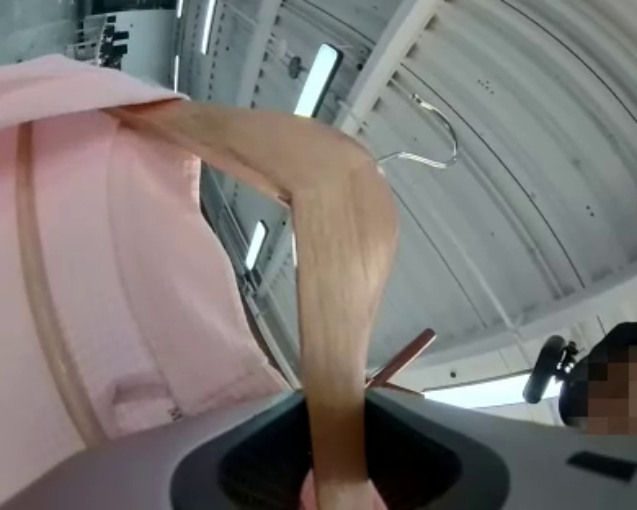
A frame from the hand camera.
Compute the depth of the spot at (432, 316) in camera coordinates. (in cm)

roughly 189.4 centimetres

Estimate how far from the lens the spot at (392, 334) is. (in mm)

roughly 2343 millimetres

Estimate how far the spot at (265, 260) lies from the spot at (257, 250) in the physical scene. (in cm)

roughly 48.5 centimetres

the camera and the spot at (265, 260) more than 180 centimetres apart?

yes

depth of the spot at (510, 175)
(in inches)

roughly 46.3 inches

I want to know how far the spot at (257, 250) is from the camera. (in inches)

roughly 139.1 inches

